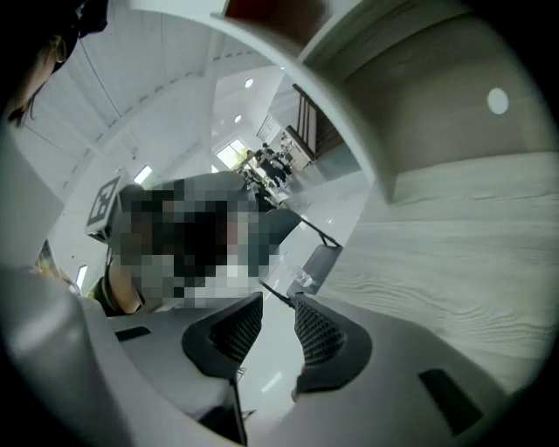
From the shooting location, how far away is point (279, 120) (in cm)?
339.4

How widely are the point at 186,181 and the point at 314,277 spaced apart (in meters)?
0.72

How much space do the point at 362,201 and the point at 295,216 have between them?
3.877 feet

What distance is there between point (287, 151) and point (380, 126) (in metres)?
4.50

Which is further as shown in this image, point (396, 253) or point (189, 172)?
point (189, 172)

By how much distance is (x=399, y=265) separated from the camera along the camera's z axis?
0.16 m

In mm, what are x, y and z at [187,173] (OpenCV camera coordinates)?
(-2415, -1375, 2881)

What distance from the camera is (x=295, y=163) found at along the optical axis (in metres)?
4.26

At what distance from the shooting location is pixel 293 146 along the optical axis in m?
3.89

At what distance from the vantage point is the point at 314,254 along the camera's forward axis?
0.83 m

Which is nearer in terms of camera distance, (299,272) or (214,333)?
(214,333)

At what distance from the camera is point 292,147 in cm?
395.2

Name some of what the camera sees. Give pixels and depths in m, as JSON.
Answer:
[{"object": "seat", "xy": [322, 262], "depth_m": 0.718}]

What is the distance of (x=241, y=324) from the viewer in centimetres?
7.0

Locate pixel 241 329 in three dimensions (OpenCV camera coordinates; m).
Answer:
(-0.025, 0.066, 0.069)

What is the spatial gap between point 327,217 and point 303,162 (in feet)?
9.87

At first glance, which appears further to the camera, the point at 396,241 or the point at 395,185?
the point at 395,185

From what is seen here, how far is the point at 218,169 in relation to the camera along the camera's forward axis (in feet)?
11.20
